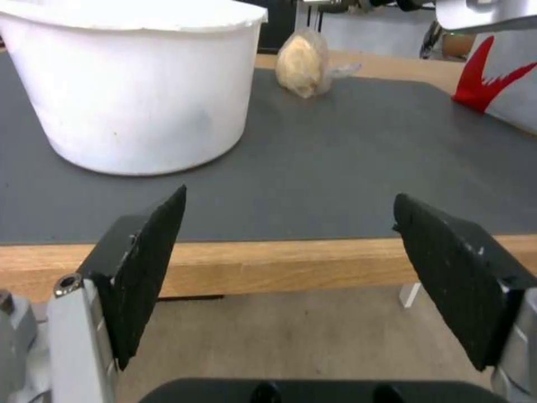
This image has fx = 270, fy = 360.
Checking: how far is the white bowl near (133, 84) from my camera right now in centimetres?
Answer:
18.2 centimeters.
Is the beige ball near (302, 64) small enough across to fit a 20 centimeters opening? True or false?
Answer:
True.
